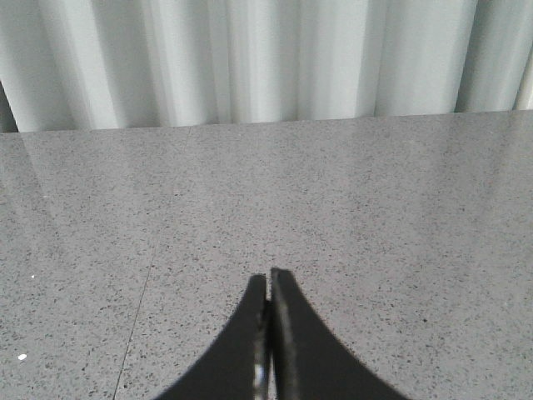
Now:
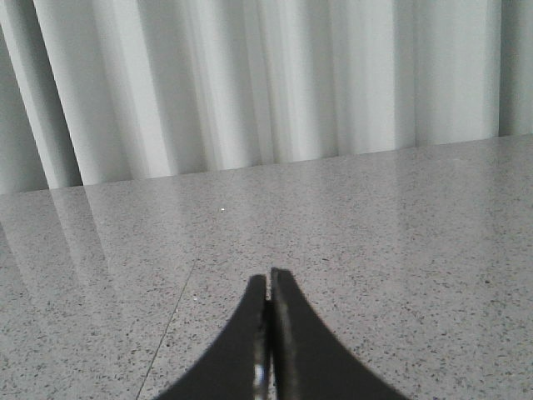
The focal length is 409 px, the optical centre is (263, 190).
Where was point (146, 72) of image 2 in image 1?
[87, 13]
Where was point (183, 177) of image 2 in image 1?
[133, 132]
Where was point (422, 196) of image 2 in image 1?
[376, 193]
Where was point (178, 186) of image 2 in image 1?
[128, 146]
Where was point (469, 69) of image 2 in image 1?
[438, 42]
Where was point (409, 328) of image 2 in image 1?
hidden
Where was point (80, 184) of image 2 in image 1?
[15, 131]
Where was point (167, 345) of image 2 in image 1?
[124, 384]
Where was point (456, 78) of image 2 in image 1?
[425, 50]
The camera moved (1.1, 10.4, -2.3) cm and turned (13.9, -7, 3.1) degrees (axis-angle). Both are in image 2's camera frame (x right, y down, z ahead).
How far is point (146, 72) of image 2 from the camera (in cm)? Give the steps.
Same point in image 1: (87, 13)
Lens distortion: small
Corrected for the turn = (87, 13) rotated by (-13.9, 7, -3.1) degrees = (147, 134)
Shift in y = 134 - 72 = 62 px
Pixels from centre = 134 - 190 = -56 px
Depth = (focal length * move down - pixels from centre * move ahead) / shift = (409 * 10.4 - (-56) * (-2.3)) / 62 = (4253.6 - 128.8) / 62 = 4124.8 / 62 = 66.5 cm
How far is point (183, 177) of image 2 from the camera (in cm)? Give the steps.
Same point in image 1: (133, 132)
Lens distortion: small
Corrected for the turn = (133, 132) rotated by (-13.9, 7, -3.1) degrees = (187, 238)
Shift in y = 238 - 177 = 61 px
Pixels from centre = 238 - 190 = 48 px
Depth = (focal length * move down - pixels from centre * move ahead) / shift = (409 * 10.4 - 48 * (-2.3)) / 61 = (4253.6 - (-110.4)) / 61 = 4364 / 61 = 71.5 cm
